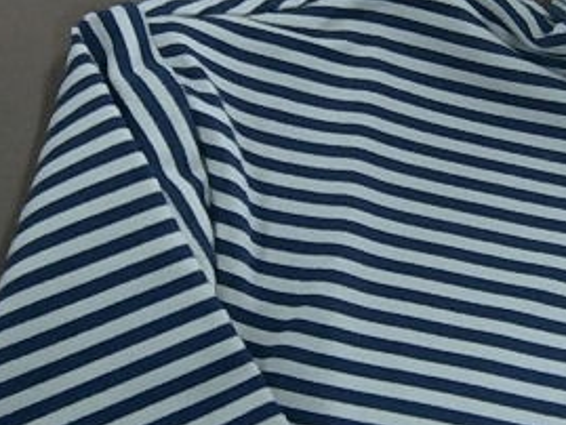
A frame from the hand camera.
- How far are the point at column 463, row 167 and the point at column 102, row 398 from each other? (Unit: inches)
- Roughly 4.0 inches in a straight line.
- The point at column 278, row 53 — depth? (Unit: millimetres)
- 234 millimetres or so.
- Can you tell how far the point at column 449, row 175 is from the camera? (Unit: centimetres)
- 23.4 centimetres or so.
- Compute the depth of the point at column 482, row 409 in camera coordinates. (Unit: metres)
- 0.215 metres or so.
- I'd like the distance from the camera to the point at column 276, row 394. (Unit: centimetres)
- Estimated at 20.8 centimetres.
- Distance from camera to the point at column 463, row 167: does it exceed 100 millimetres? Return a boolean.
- True
